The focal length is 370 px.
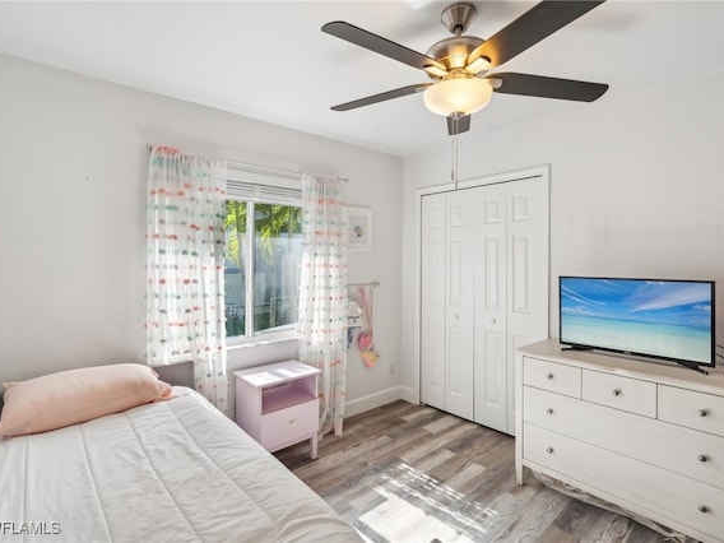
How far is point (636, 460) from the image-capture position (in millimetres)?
1879

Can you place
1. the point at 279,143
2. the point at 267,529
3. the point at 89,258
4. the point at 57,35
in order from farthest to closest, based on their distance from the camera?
the point at 279,143
the point at 89,258
the point at 57,35
the point at 267,529

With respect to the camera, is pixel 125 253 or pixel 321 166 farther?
pixel 321 166

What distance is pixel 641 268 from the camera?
2.29m

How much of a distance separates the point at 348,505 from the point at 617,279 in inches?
82.6

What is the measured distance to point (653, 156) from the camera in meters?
2.25

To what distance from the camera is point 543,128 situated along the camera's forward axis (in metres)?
2.78

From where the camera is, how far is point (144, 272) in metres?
2.44

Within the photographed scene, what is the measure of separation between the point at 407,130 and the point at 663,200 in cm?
187

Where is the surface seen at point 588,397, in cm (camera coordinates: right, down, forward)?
(130, 72, 205)

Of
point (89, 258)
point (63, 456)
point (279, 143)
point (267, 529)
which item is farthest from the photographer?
point (279, 143)

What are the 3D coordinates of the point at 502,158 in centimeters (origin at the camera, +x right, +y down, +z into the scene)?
(119, -95, 304)

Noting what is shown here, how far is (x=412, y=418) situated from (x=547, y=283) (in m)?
1.73

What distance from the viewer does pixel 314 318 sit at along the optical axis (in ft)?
10.2

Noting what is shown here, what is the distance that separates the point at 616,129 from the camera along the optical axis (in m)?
2.41

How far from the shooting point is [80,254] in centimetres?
224

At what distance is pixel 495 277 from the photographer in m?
3.11

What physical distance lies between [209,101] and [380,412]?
2983 mm

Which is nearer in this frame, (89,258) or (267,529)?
(267,529)

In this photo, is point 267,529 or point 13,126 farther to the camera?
point 13,126

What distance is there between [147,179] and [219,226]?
20.1 inches

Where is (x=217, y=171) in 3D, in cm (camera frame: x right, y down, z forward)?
(-101, -70, 263)

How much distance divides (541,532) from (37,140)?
3.49m
